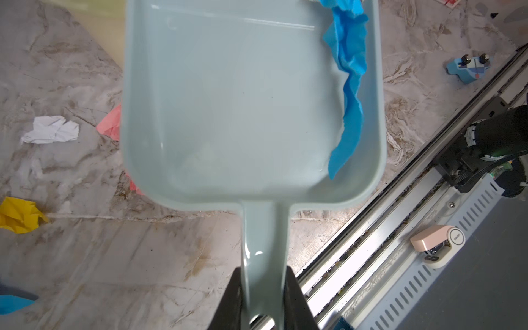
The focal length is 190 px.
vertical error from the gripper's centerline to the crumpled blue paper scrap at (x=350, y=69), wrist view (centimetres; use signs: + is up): 9.0
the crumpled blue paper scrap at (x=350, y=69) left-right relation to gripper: right
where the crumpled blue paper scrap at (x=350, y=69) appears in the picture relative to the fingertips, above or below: above
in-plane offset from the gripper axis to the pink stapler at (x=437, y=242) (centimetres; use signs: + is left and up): [-25.9, -11.5]
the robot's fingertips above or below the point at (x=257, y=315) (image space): above
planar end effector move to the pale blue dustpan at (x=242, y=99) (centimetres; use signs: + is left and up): [0.8, 7.6]
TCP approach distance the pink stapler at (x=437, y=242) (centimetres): 13.3
